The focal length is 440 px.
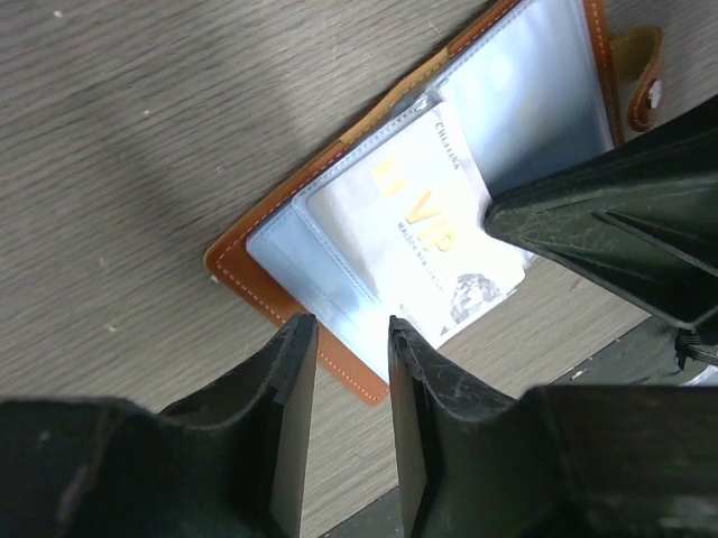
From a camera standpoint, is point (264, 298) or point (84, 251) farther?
point (264, 298)

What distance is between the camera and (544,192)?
149 mm

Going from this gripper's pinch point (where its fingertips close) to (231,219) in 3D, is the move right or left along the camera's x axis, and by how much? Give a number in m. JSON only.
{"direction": "left", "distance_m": 0.036}

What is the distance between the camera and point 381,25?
127mm

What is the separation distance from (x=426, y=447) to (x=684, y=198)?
12.1cm

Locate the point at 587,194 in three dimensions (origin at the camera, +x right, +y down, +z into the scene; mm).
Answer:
(72, -25, 140)

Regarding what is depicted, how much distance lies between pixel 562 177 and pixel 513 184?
20mm

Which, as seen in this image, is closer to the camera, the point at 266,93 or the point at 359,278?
the point at 266,93

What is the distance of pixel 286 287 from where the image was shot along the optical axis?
5.91 inches

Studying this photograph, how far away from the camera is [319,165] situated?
0.137m

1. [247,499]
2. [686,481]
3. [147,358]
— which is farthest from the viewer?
[147,358]

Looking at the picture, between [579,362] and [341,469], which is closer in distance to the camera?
[341,469]

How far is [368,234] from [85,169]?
0.083 m

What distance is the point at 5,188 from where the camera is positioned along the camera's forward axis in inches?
4.24

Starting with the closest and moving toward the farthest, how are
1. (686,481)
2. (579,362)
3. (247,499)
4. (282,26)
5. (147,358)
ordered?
(686,481) < (247,499) < (282,26) < (147,358) < (579,362)

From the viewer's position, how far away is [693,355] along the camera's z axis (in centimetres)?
31.1

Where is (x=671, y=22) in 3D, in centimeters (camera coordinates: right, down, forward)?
(12.3, -9.8, 17.2)

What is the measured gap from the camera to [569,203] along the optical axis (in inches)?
5.65

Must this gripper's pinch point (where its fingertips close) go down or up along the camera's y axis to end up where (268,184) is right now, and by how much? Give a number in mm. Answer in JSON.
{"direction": "up", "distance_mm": 45}

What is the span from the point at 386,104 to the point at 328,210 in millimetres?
38

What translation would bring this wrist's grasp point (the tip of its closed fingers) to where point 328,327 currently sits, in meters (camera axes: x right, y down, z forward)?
(-0.009, 0.003, 0.015)

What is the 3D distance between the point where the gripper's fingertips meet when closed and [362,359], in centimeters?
3.5

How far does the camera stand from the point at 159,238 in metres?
0.129

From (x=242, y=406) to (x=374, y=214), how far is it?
86mm

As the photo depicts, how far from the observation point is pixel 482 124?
147mm

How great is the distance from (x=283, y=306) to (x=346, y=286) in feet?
0.075

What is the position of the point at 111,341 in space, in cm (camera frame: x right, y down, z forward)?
(-7.8, 2.2, 13.8)
